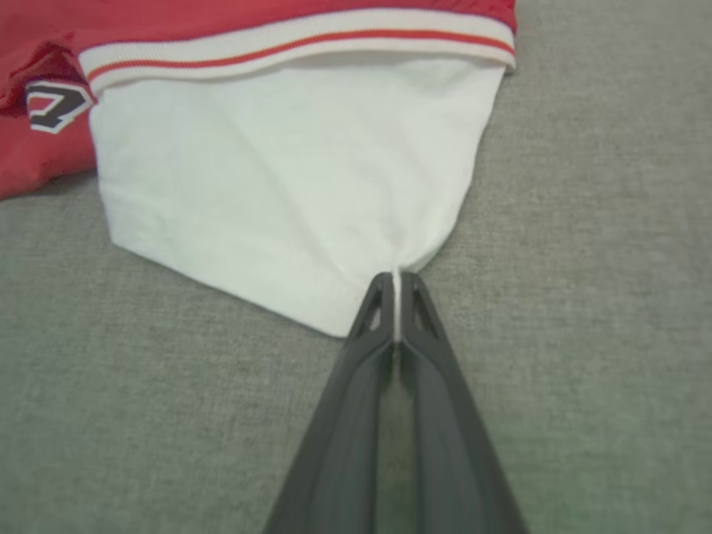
Which is closest to the camera between point (229, 383) and the white fabric at pixel (285, 179)? Return JSON.
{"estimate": "point (229, 383)"}
How far does point (466, 133) lie from the point of view of this shot (centimetres)? Return JSON.
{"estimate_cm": 11.8}
So how far away from us is point (634, 34) in this picture (centimetres)? Return JSON.
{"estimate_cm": 13.5}
what depth is point (414, 29) at
Measure in centimetres. Return JSON.
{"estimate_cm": 12.8}
